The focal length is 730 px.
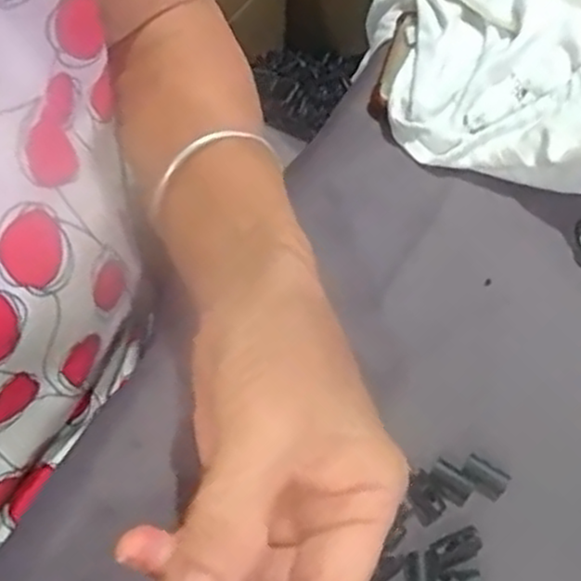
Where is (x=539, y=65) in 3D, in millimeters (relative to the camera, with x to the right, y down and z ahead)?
(129, -116, 364)

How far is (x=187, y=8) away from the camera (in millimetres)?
332

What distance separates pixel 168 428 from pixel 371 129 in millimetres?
188

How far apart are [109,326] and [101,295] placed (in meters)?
0.017

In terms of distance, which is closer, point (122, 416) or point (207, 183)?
point (207, 183)

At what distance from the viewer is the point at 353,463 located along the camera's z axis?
22.5 cm

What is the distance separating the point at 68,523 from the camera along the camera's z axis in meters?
0.298

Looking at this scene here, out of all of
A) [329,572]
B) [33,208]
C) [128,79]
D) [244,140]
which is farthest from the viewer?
[128,79]

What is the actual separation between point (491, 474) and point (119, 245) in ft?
0.585

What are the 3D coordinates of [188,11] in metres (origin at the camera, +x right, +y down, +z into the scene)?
(-0.044, -0.125, 0.333)

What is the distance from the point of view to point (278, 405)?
219 mm

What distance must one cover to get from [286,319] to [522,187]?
18.2cm

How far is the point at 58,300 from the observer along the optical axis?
290 mm

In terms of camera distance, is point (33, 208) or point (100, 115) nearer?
point (33, 208)

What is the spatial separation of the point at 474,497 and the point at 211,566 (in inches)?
5.04

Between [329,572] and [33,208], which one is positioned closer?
[329,572]

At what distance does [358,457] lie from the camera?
0.226m

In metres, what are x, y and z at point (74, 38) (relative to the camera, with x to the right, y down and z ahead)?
(-0.080, -0.095, 0.285)

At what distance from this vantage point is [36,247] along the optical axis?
0.273 m

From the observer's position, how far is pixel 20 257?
26.8 centimetres

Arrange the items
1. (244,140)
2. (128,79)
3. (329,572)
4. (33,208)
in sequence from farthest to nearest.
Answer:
(128,79) > (244,140) > (33,208) > (329,572)

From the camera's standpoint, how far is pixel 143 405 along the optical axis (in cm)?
31.2

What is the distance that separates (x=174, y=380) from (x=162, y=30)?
0.495ft
